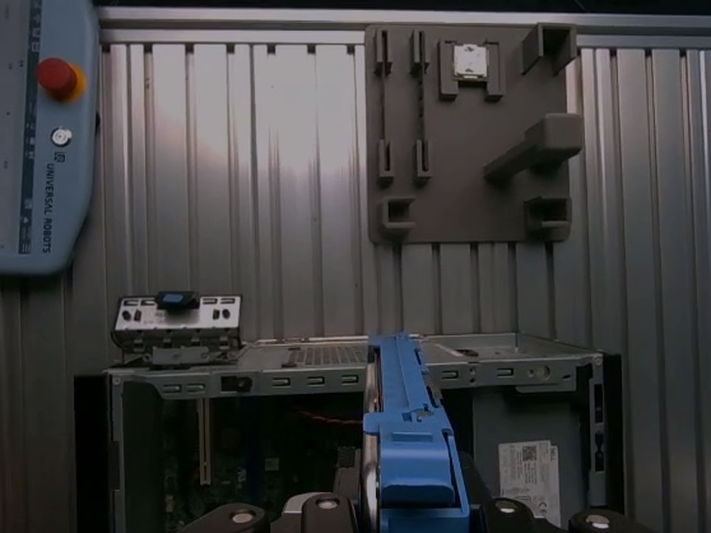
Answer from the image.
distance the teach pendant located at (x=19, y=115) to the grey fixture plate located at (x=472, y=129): 422mm.
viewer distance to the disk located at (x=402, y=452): 111mm.
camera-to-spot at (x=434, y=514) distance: 104mm.
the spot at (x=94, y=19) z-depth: 466mm.
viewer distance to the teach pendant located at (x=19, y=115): 454mm.
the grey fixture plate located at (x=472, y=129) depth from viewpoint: 506mm.
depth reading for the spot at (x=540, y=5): 1367mm.
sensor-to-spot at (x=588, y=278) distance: 517mm.
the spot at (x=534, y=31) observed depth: 483mm.
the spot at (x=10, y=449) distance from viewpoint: 475mm.
